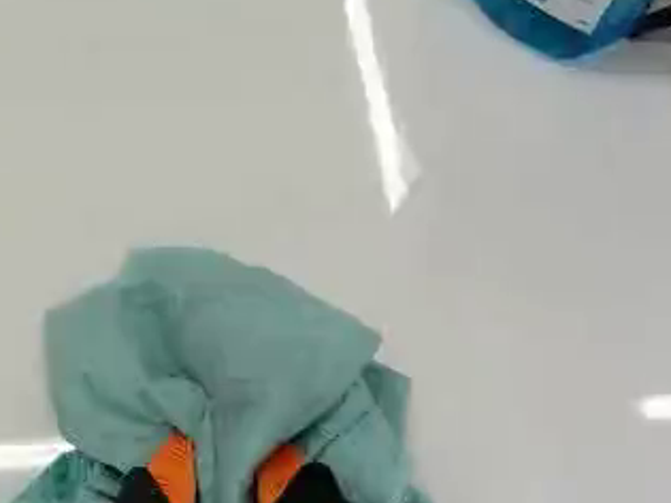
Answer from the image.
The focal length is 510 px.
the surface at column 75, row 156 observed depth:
268 millimetres
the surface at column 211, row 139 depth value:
291 millimetres
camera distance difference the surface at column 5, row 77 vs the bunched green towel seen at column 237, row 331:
117 millimetres
